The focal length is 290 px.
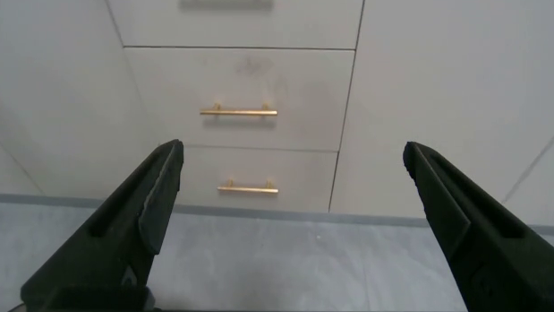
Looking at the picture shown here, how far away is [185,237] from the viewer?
79.0 cm

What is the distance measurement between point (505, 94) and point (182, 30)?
586 mm

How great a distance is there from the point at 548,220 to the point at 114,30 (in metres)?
1.12

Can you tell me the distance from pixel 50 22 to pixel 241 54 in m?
0.33

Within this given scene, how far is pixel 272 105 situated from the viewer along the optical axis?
1.922 ft

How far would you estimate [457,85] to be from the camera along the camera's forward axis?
529 mm

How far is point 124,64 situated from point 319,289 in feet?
2.08

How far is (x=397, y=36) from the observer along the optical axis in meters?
0.47

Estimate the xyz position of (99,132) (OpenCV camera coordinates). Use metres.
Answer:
(-0.411, -0.055, 0.677)

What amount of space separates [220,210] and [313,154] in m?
0.35

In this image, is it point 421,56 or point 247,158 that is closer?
point 421,56

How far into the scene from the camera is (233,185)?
767 millimetres

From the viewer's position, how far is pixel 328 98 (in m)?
0.56

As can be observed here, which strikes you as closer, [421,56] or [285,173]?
[421,56]

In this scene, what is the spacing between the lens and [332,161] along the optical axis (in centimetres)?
68.3

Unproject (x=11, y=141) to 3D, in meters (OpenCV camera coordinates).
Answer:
(-0.661, -0.037, 0.723)

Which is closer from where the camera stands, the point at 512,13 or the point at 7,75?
the point at 512,13

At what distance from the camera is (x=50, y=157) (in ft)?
2.47

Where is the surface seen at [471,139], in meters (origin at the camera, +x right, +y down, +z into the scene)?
(0.406, -0.035, 0.613)

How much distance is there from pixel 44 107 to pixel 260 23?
1.712ft

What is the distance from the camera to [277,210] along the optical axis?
83.9cm
